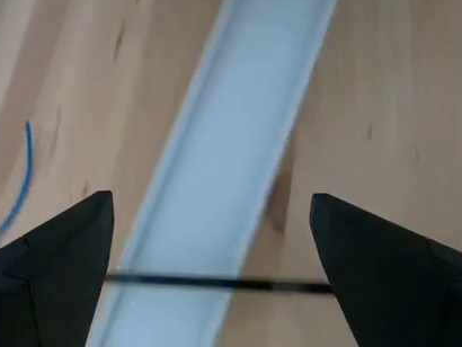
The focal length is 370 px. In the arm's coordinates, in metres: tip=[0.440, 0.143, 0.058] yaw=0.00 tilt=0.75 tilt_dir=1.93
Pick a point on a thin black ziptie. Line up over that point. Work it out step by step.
Thin black ziptie: at (216, 282)
Going straight down, the gripper lands at: (250, 233)
Error right in the picture ≈ -0.016 m
Error up in the picture ≈ -0.020 m
Picture right, in the arm's axes = (cos(yaw), sin(yaw)) = (cos(0.00), sin(0.00)) = (1.000, 0.000)
Picture up, in the arm's axes = (-sin(yaw), cos(yaw)) = (0.000, 1.000)
Move = error right · picture right + error up · picture up = -0.016 · (1.000, 0.000) + (-0.020) · (0.000, 1.000) = (-0.016, -0.020) m
Target = tip + move = (0.440, 0.143) + (-0.016, -0.020) = (0.424, 0.123) m
Length of the move = √((-0.016)² + (-0.020)²) = 0.026 m
Lined up before moving (within 0.02 m)? 0.026 ≥ 0.02, so no
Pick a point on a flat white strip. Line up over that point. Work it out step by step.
Flat white strip: at (240, 134)
Going straight down, the gripper lands at: (250, 233)
Error right in the picture ≈ -0.001 m
Error up in the picture ≈ 0.047 m
Picture right, in the arm's axes = (cos(yaw), sin(yaw)) = (cos(0.00), sin(0.00)) = (1.000, 0.000)
Picture up, in the arm's axes = (-sin(yaw), cos(yaw)) = (0.000, 1.000)
Move = error right · picture right + error up · picture up = -0.001 · (1.000, 0.000) + 0.047 · (0.000, 1.000) = (-0.001, 0.047) m
Target = tip + move = (0.440, 0.143) + (-0.001, 0.047) = (0.439, 0.190) m
Length of the move = √((-0.001)² + 0.047²) = 0.047 m
Lined up before moving (within 0.02 m)? 0.047 ≥ 0.02, so no
